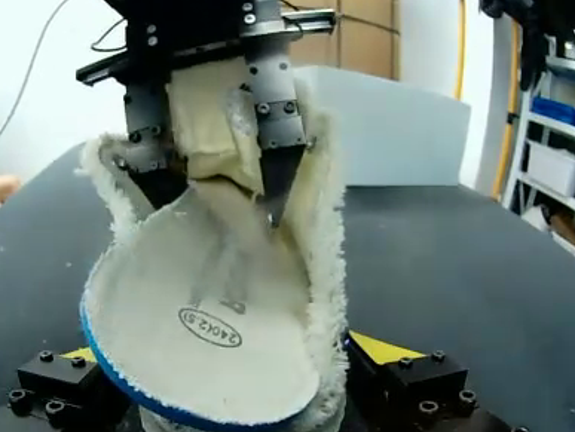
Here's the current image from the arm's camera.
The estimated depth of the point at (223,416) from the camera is 2.3 in.
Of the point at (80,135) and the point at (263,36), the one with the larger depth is the point at (80,135).
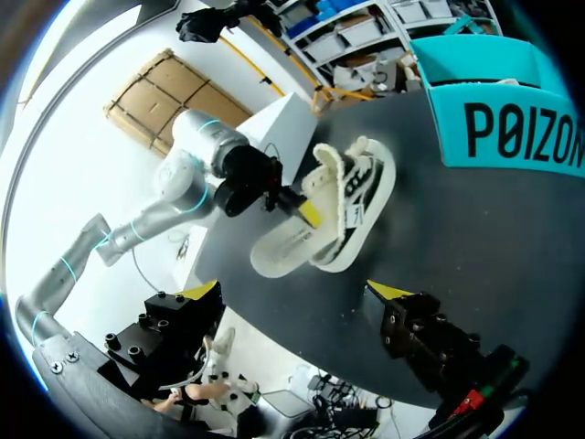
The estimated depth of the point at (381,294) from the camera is 3.3 in.
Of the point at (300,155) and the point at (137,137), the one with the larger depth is the point at (137,137).
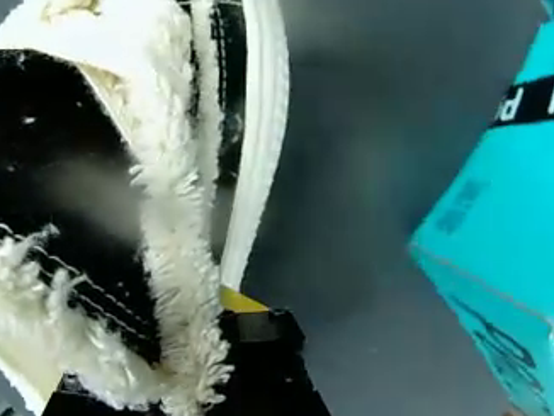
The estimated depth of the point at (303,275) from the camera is 10.3 in.
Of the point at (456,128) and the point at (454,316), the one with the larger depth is the point at (454,316).
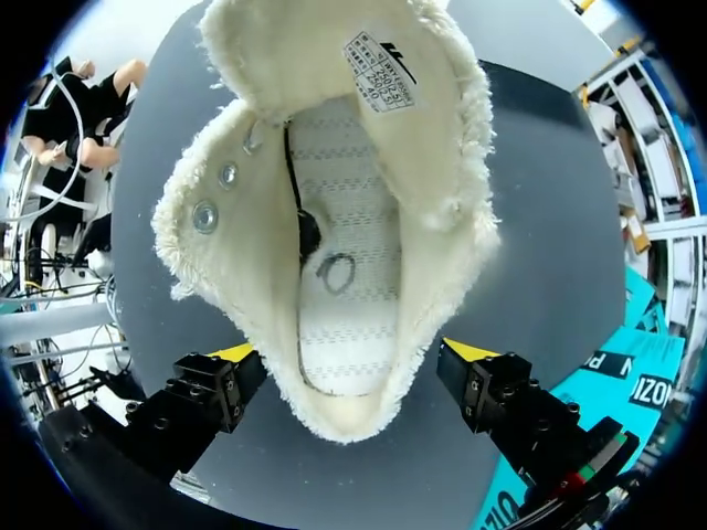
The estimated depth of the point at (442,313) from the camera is 2.9 in.
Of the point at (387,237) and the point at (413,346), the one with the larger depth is the point at (387,237).
